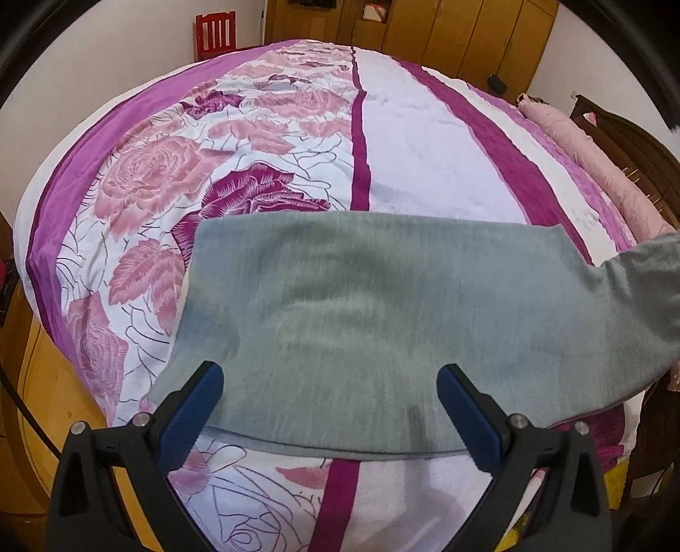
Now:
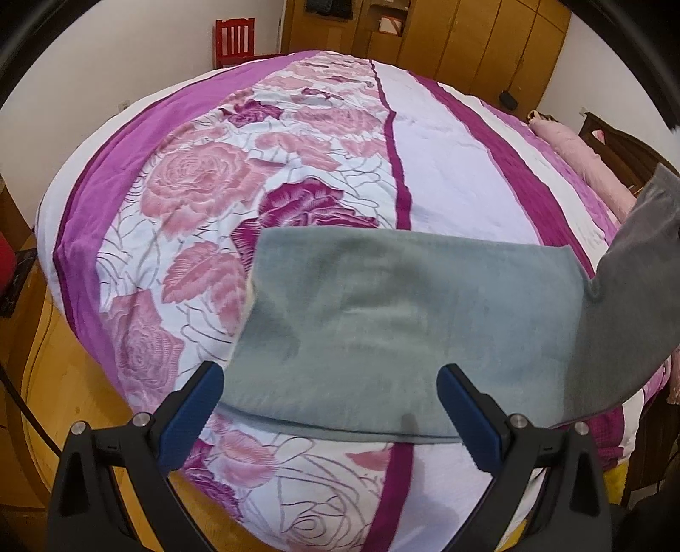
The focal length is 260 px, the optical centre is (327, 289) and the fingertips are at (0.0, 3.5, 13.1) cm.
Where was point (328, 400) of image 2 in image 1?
[257, 407]
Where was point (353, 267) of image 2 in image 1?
[296, 256]
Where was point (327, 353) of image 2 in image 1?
[263, 354]
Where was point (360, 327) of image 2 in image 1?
[302, 324]
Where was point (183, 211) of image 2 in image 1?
[130, 210]
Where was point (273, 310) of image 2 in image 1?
[206, 308]
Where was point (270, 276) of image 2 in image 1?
[206, 271]
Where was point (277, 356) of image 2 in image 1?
[211, 358]
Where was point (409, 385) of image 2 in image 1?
[354, 392]
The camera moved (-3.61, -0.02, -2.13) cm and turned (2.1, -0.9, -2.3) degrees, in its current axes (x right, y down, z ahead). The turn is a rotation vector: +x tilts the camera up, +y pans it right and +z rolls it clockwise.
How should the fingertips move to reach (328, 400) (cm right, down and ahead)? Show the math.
Match in image 1: (257, 407)
Lens distortion: too large to triangulate
Depth by eye ≈ 14.0 cm
Right of the camera ≈ 0.1 cm
Down from the camera ≈ 6.4 cm
From the fingertips = (right, down, depth) - fingertips = (0.1, 6.4, 14.0) - (0.0, 3.5, 13.1) = (0.1, 2.9, 0.9) cm
Would closing now pinch that exact spot? no
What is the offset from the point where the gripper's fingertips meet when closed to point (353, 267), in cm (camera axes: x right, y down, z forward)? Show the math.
Match in image 1: (296, 256)
Lens distortion: small
Without the rotation = (296, 256) rotated by (-2.1, 0.9, 2.3) degrees = (301, 265)
Parallax in x = 301 - 353 = -52 px
Pixels from centre = 301 - 327 = -26 px
Depth = (focal length · move right - pixels from centre · move ahead) / parallax = (260 · (-3.61) - (-26) · (-2.13)) / (-52) = (-938.6 - 55.38) / (-52) = -993.98 / (-52) = 19.1 cm
Right of the camera = (x - centre x) · depth / focal length = (353 - 327) · 19.1 / 260 = 1.9 cm
Down from the camera = (y - centre y) · depth / focal length = (267 - 289) · 19.1 / 260 = -1.6 cm
From the fingertips = (right, down, depth) - fingertips = (1.9, -1.6, 19.1) - (0.0, 3.5, 13.1) = (1.9, -5.1, 6.0) cm
Would closing now pinch that exact spot? no
